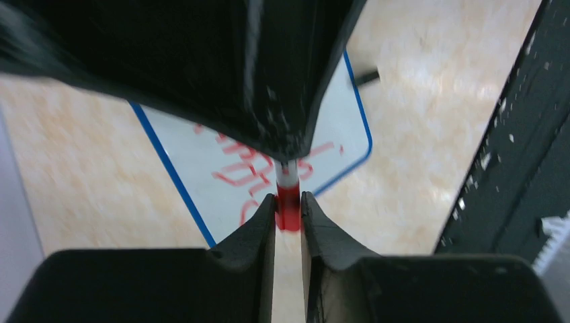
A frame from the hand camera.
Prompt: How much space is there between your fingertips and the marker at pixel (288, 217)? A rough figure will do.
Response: Around 1 cm.

